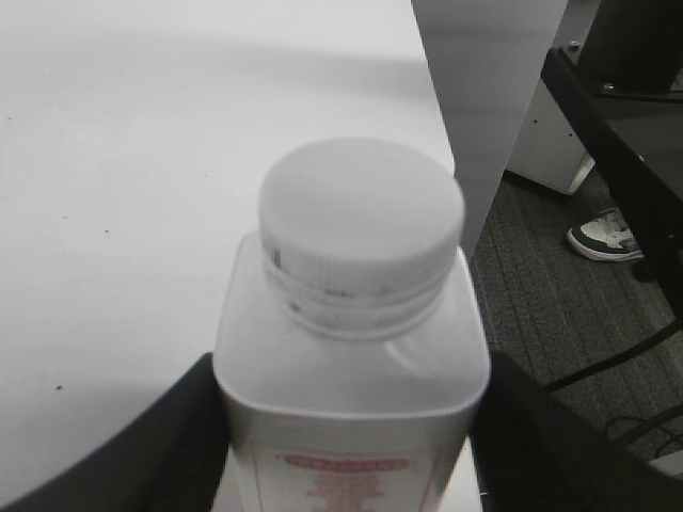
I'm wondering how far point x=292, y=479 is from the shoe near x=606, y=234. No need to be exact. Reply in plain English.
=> The real-world distance between the shoe near x=606, y=234 and point x=292, y=479 is approximately 128 centimeters.
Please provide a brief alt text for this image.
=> White capped bottle beside a pale surface
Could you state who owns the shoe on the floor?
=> The owner of the shoe cannot be determined from the photograph.
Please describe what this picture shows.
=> A white bottle with a rounded white cap and red printing on its front stands in front of a pale, speckled surface, with a dark carpeted floor, cables and a shoe visible to the right.
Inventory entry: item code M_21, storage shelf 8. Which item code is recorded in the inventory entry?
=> The recorded item code is M_21.
